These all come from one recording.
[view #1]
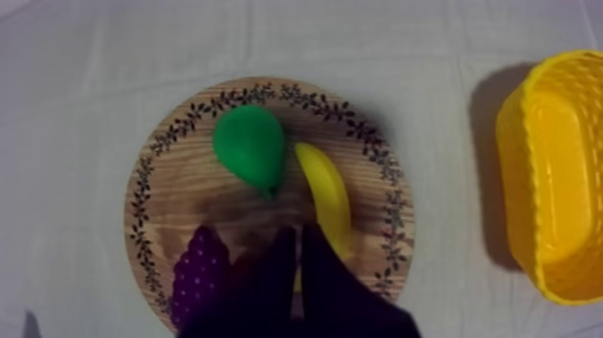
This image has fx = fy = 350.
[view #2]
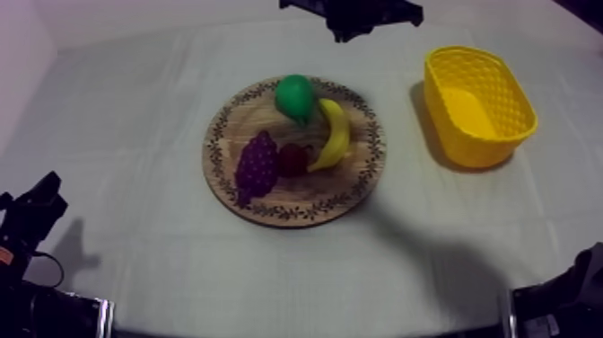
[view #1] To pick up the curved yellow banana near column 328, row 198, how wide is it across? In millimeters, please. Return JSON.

{"answer_mm": 29}

